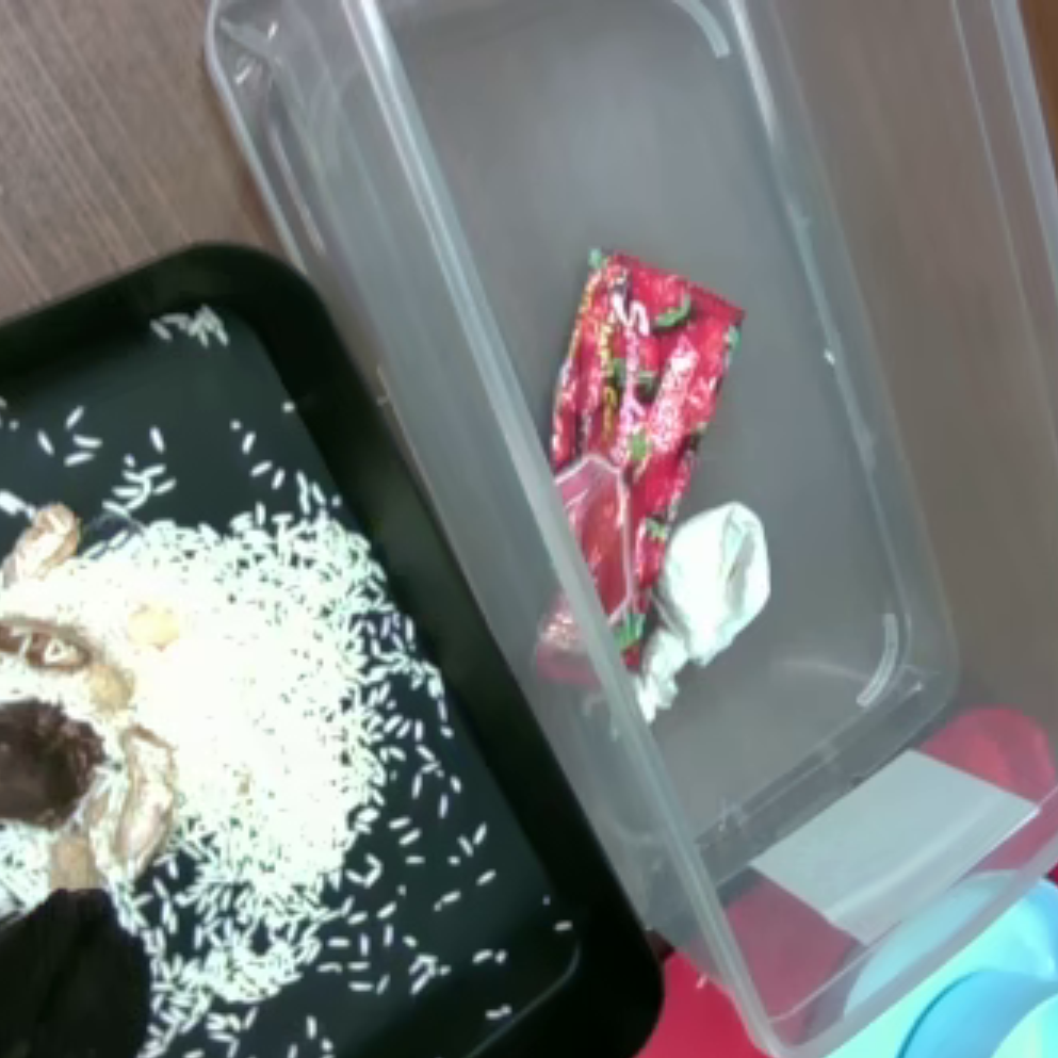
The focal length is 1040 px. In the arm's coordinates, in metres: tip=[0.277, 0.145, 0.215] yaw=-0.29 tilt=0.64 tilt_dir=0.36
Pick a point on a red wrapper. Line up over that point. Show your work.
Red wrapper: at (656, 324)
Going straight down, the gripper lands at: (227, 635)
Error right in the image: about 0.131 m
Error up in the image: about 0.093 m
Image right, in the arm's axes = (cos(yaw), sin(yaw)) = (cos(-0.29), sin(-0.29)) = (0.958, -0.286)
Image up, in the arm's axes = (-sin(yaw), cos(yaw)) = (0.286, 0.958)
Move = error right * image right + error up * image up = 0.131 * (0.958, -0.286) + 0.093 * (0.286, 0.958) = (0.152, 0.052) m
Goal = tip + move = (0.277, 0.145) + (0.152, 0.052) = (0.429, 0.197) m
Distance to move = sqrt(0.152^2 + 0.052^2) = 0.161 m
Already lined up (within 0.02 m)? 0.161 >= 0.02, so no
